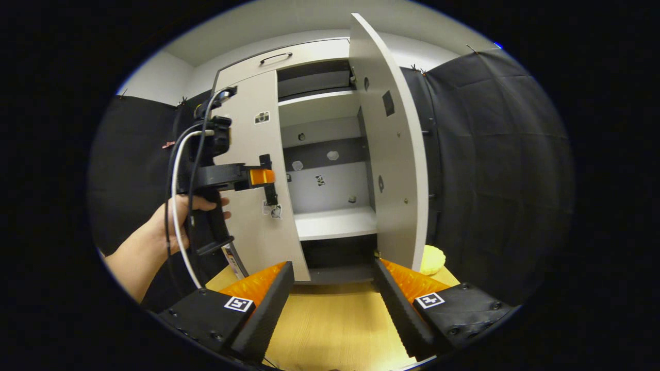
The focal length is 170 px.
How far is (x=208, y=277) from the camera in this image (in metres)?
0.768

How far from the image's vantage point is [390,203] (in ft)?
0.944

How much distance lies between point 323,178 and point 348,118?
32.1 centimetres

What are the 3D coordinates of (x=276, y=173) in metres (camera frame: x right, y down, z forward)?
(-0.143, -0.048, 0.414)

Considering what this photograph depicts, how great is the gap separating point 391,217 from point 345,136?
501mm

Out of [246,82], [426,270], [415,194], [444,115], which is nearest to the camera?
[415,194]

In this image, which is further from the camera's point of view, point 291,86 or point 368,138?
point 291,86

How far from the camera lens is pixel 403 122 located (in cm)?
16.8

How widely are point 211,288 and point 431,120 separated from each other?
5.748 feet

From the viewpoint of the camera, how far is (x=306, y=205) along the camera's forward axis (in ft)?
2.424

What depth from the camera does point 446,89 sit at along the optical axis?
683 millimetres

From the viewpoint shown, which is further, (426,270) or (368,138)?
(426,270)

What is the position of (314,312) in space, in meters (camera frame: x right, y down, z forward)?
(-0.058, 0.491, 0.427)

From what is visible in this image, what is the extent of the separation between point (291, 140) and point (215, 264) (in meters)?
1.128

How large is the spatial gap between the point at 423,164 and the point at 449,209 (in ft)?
3.293

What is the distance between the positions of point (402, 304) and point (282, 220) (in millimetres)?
419

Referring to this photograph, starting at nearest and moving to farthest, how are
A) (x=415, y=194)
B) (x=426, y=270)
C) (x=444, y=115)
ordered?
(x=415, y=194)
(x=426, y=270)
(x=444, y=115)

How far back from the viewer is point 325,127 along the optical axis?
2.200 ft

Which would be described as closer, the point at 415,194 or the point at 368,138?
the point at 415,194

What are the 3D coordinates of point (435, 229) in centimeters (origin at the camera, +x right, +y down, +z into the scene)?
(76.4, 32.8, 100.4)

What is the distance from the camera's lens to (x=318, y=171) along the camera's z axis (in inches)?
27.87

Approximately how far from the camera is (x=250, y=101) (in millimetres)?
375

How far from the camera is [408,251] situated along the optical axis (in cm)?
20.1
